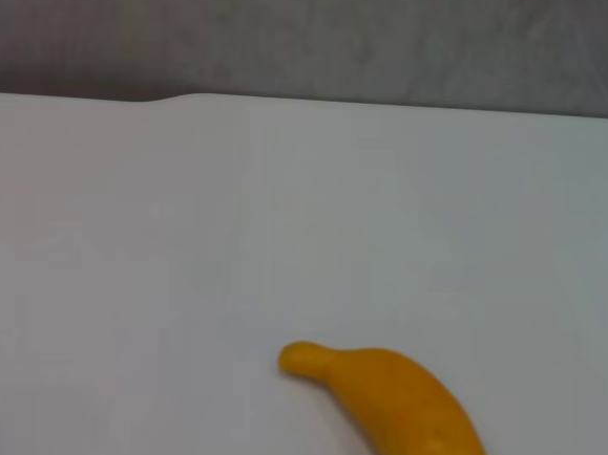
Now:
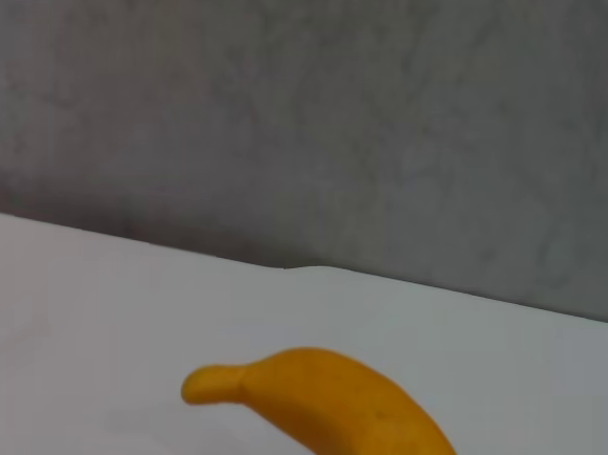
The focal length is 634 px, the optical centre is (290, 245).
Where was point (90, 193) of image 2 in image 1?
out of view
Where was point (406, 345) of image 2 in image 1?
[282, 160]
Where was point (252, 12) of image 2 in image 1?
out of view
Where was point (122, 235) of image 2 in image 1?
out of view
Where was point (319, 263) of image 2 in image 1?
[192, 90]
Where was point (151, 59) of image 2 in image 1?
out of view
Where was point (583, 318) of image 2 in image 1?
[470, 111]
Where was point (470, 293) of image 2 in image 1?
[354, 101]
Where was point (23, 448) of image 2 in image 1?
out of view
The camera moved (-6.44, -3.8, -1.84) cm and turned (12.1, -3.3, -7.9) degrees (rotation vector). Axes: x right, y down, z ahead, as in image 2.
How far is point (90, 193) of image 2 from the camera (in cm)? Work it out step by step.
Same point in image 1: out of view, so can't triangulate
Depth by eye ~ 55.3 cm
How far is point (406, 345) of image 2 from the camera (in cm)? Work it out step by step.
Same point in image 1: (282, 160)
Lens distortion: small
Without the rotation = (282, 160) rotated by (-12.1, 3.3, 7.9) degrees = (321, 296)
Parallax in x = 321 - 406 = -85 px
Pixels from centre = 321 - 290 = 31 px
Depth = (focal length * move right - pixels from centre * move ahead) / parallax = (634 * (-6.44) - 31 * (-1.84)) / (-85) = (-4082.96 - (-57.04)) / (-85) = -4025.92 / (-85) = 47.4 cm
